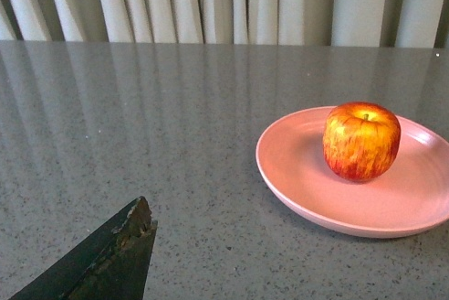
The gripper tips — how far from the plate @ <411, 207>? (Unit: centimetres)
Around 24.8 centimetres, I'd say.

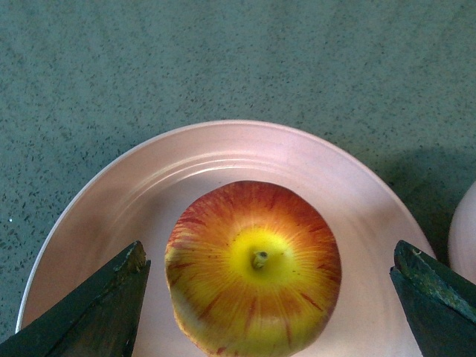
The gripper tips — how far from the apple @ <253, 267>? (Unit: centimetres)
Around 0.8 centimetres, I'd say.

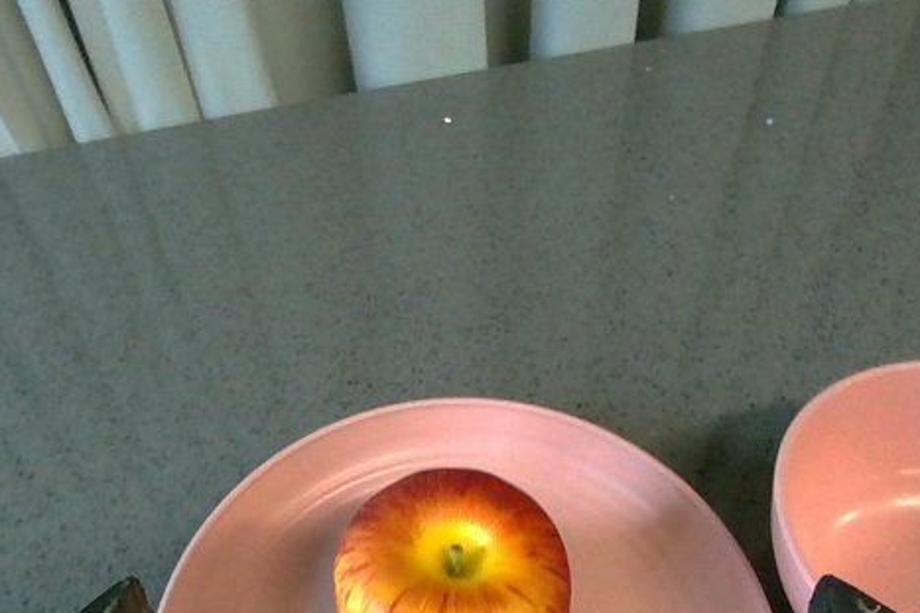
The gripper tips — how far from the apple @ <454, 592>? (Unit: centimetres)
Around 10.7 centimetres, I'd say.

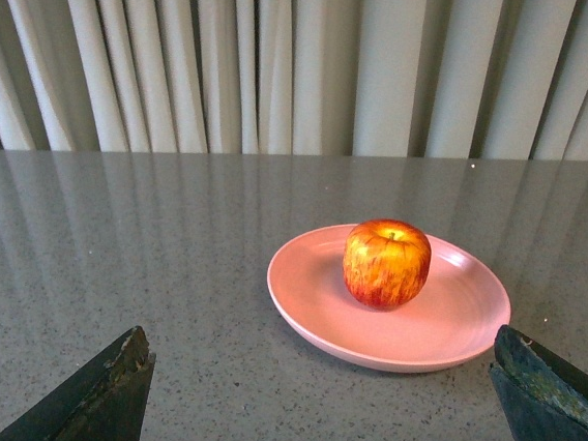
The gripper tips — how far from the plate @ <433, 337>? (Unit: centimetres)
Around 24.6 centimetres, I'd say.

